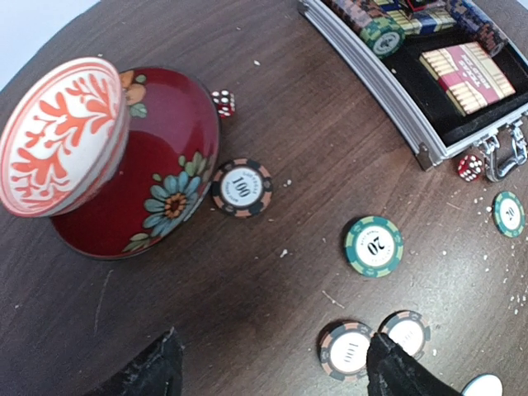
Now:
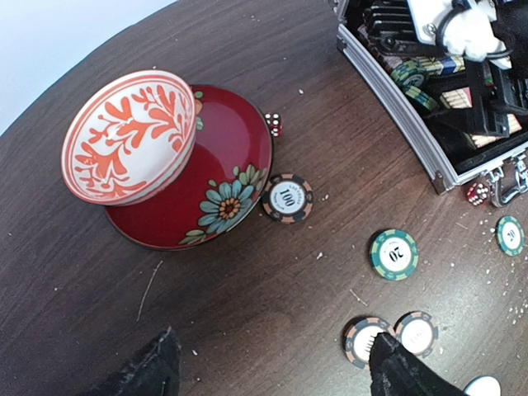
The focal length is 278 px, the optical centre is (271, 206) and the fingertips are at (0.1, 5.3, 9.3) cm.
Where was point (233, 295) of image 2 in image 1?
[188, 305]
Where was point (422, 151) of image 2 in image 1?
[403, 121]
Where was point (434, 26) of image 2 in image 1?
out of view
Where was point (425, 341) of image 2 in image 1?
[415, 343]
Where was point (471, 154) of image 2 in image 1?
[460, 122]
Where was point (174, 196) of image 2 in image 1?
[117, 197]
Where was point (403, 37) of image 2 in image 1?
out of view
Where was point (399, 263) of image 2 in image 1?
[380, 257]
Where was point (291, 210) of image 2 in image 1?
[246, 202]
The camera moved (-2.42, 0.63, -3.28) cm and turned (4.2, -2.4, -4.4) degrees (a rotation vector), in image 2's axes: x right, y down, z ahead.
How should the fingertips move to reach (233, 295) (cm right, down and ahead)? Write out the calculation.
Match in image 1: (188, 305)
Lens distortion: too large to triangulate
Estimated depth ≈ 19.9 cm
Right of the camera ≈ -2.8 cm
Down from the camera ≈ 6.7 cm
From the fingertips = (right, down, depth) − fingertips = (-2.8, 6.7, 19.9) − (0.1, 5.3, 9.3) = (-2.9, 1.4, 10.6) cm
Between the fingers? no
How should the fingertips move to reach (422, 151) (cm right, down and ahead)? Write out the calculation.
Match in image 1: (403, 121)
Lens distortion: too large to triangulate
Estimated depth ≈ 21.8 cm
Right of the camera ≈ 13.4 cm
Down from the camera ≈ -4.8 cm
From the fingertips = (right, down, depth) − fingertips = (13.4, -4.8, 21.8) − (0.1, 5.3, 9.3) = (13.3, -10.1, 12.5) cm
Between the fingers? no
